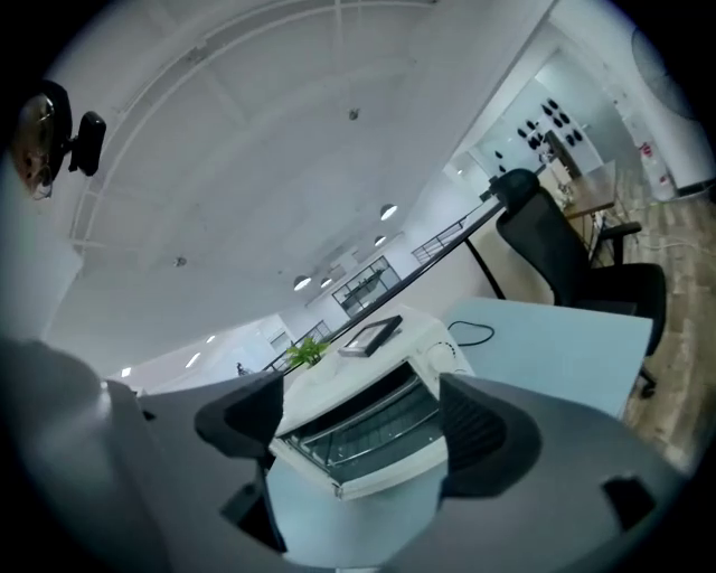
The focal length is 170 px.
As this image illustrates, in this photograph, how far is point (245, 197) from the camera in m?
2.307

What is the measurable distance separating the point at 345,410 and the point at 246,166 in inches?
120.40

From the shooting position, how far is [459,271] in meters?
0.865

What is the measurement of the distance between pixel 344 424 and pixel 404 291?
2.313 ft

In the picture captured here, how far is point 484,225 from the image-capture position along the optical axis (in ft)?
2.782

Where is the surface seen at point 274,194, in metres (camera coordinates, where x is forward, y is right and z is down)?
(2.651, -1.544, -1.761)

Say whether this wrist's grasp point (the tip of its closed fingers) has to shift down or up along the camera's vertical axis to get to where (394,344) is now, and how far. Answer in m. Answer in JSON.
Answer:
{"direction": "down", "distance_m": 0.036}

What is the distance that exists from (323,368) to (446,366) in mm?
213

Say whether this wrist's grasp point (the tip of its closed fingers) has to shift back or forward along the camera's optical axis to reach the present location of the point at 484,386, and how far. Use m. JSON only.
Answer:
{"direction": "back", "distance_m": 0.053}

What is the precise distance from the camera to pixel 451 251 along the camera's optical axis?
866mm

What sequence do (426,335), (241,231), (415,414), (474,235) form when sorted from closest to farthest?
(426,335) < (415,414) < (474,235) < (241,231)

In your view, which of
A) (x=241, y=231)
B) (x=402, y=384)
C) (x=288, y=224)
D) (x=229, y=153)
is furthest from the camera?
(x=288, y=224)

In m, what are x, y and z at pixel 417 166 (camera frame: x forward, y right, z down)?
(3.383, 1.390, -2.971)

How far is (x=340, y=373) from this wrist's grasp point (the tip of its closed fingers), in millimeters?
228

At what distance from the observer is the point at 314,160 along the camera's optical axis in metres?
2.552

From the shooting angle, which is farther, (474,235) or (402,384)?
(474,235)

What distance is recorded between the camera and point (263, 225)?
10.081 feet

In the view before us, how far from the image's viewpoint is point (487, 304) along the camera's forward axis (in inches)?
24.67

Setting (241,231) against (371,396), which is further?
(241,231)

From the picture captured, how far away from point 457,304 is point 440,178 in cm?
416.2

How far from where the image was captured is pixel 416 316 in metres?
0.315

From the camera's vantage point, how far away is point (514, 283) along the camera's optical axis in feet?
2.767

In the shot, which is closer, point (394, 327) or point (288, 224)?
point (394, 327)

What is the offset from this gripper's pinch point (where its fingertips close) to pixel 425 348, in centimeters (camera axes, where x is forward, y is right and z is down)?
(13.7, 10.9, 3.6)

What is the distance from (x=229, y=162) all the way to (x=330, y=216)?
2780 millimetres

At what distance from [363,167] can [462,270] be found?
11.999 ft

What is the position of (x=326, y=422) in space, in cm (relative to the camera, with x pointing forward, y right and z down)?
(30.8, -7.2, 28.4)
